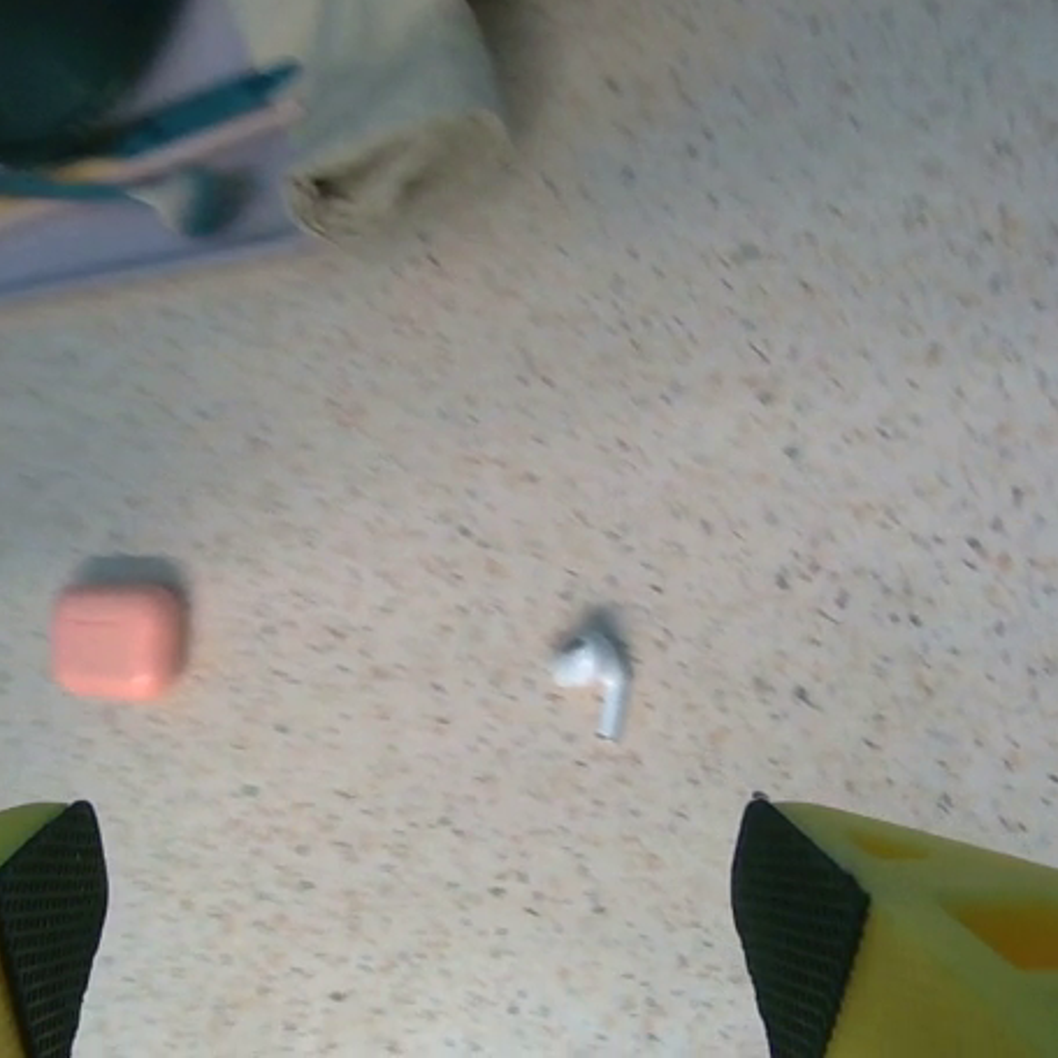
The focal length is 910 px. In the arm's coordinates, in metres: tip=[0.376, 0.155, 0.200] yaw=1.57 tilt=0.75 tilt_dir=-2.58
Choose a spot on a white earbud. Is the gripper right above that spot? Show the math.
White earbud: pixel (588, 662)
Where the gripper would land: (707, 722)
Gap right in the picture ≈ -0.030 m
Gap up in the picture ≈ 0.017 m
Picture right, in the arm's axes = (cos(yaw), sin(yaw)) = (cos(1.57), sin(1.57)) = (0.001, 1.000)
Picture up, in the arm's axes = (-sin(yaw), cos(yaw)) = (-1.000, 0.001)
Move = gap right · picture right + gap up · picture up = -0.030 · (0.001, 1.000) + 0.017 · (-1.000, 0.001) = (-0.017, -0.030) m
Target = tip + move = (0.376, 0.155) + (-0.017, -0.030) = (0.359, 0.125) m
Length of the move = √((-0.017)² + (-0.030)²) = 0.034 m
Lined up (within 0.02 m)? 0.034 ≥ 0.02, so no
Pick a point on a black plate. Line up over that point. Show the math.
Black plate: pixel (52, 35)
Where the gripper would land: (707, 722)
Gap right in the picture ≈ -0.258 m
Gap up in the picture ≈ 0.294 m
Picture right, in the arm's axes = (cos(yaw), sin(yaw)) = (cos(1.57), sin(1.57)) = (0.001, 1.000)
Picture up, in the arm's axes = (-sin(yaw), cos(yaw)) = (-1.000, 0.001)
Move = gap right · picture right + gap up · picture up = -0.258 · (0.001, 1.000) + 0.294 · (-1.000, 0.001) = (-0.294, -0.258) m
Target = tip + move = (0.376, 0.155) + (-0.294, -0.258) = (0.082, -0.103) m
Length of the move = √((-0.294)² + (-0.258)²) = 0.391 m
Lined up before the move (within 0.02 m)? 0.391 ≥ 0.02, so no
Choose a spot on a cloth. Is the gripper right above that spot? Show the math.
Cloth: pixel (395, 84)
Where the gripper would land: (707, 722)
Gap right in the picture ≈ -0.071 m
Gap up in the picture ≈ 0.191 m
Picture right, in the arm's axes = (cos(yaw), sin(yaw)) = (cos(1.57), sin(1.57)) = (0.001, 1.000)
Picture up, in the arm's axes = (-sin(yaw), cos(yaw)) = (-1.000, 0.001)
Move = gap right · picture right + gap up · picture up = -0.071 · (0.001, 1.000) + 0.191 · (-1.000, 0.001) = (-0.191, -0.071) m
Target = tip + move = (0.376, 0.155) + (-0.191, -0.071) = (0.185, 0.084) m
Length of the move = √((-0.191)² + (-0.071)²) = 0.204 m
Lined up (within 0.02 m)? 0.204 ≥ 0.02, so no
